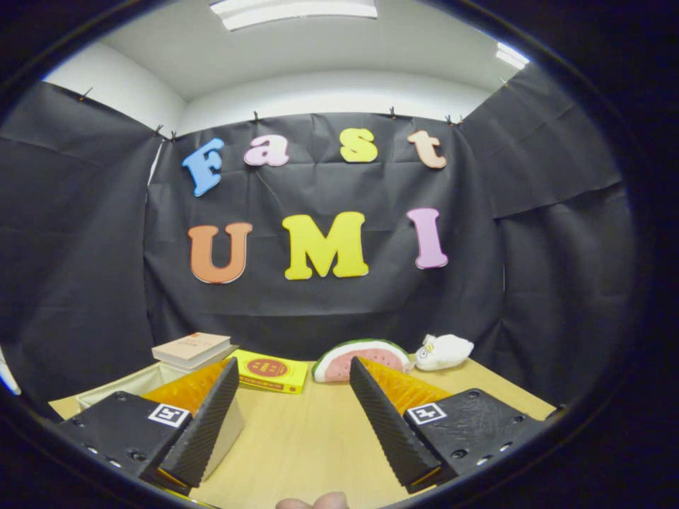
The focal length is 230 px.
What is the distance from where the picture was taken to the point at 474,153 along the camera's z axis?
1011mm

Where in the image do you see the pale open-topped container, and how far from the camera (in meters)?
(138, 382), 0.256 meters

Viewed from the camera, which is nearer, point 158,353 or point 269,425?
point 269,425

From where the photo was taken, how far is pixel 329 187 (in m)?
1.015

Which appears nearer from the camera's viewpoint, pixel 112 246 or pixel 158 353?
pixel 158 353

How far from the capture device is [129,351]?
650mm

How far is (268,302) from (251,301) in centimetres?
7.9

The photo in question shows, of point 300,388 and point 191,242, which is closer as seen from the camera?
point 300,388

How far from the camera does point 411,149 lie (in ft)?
3.503

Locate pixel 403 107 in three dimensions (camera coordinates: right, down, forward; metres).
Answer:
(0.463, -1.060, 1.112)

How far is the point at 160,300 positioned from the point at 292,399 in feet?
3.015

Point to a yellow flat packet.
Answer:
(271, 370)

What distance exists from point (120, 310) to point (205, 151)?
3.607ft

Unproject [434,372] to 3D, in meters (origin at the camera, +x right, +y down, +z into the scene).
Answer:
(0.339, 0.441, 0.611)

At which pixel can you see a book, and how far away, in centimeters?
[192, 348], 56.9 centimeters

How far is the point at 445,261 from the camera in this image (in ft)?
3.278

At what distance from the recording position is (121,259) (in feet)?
2.393

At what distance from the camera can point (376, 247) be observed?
997mm

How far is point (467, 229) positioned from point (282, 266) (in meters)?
0.927

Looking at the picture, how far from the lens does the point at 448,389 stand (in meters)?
0.487

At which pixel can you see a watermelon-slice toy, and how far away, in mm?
(341,364), 612 mm

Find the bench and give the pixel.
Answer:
[301,439]

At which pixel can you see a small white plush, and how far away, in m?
(443, 351), 0.622 m
